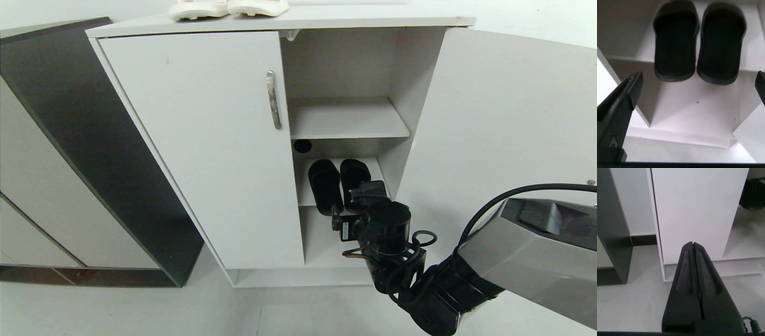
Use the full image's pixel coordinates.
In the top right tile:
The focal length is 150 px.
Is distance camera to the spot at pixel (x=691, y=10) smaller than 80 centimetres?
yep
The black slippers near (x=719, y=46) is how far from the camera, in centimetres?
The depth is 29.1 centimetres.
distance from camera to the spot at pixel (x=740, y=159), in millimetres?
Maybe 526 millimetres.
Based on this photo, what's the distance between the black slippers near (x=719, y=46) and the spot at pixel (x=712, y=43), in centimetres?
Around 1.5 centimetres.
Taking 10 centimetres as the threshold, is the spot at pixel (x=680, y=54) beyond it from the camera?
yep
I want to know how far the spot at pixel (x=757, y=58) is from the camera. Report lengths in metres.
0.302 metres or so.
